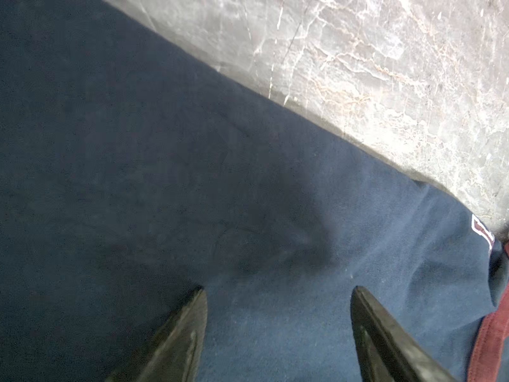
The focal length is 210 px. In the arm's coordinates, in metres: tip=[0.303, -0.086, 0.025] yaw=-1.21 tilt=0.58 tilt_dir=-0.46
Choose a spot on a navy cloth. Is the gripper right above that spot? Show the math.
Navy cloth: at (152, 183)
Going straight down, the gripper lands at: (265, 294)
Gap right in the picture ≈ -0.045 m
Gap up in the picture ≈ 0.052 m
Picture right, in the arm's axes = (cos(yaw), sin(yaw)) = (cos(-1.21), sin(-1.21)) = (0.353, -0.936)
Picture up, in the arm's axes = (-sin(yaw), cos(yaw)) = (0.936, 0.353)
Move = gap right * picture right + gap up * picture up = -0.045 * (0.353, -0.936) + 0.052 * (0.936, 0.353) = (0.033, 0.060) m
Target = tip + move = (0.303, -0.086) + (0.033, 0.060) = (0.336, -0.026) m
Distance to move = sqrt(0.033^2 + 0.060^2) = 0.068 m
Lined up (within 0.02 m)? 0.068 >= 0.02, so no
